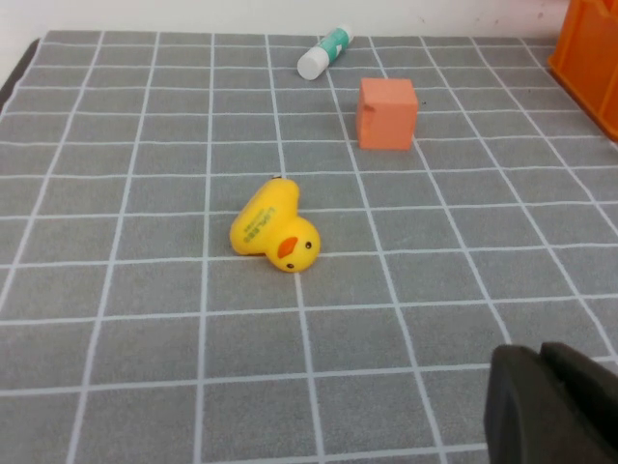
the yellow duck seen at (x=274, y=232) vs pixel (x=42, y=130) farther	pixel (x=42, y=130)
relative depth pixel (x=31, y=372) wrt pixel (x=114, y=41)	-27.0 cm
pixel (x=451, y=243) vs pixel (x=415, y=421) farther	pixel (x=451, y=243)
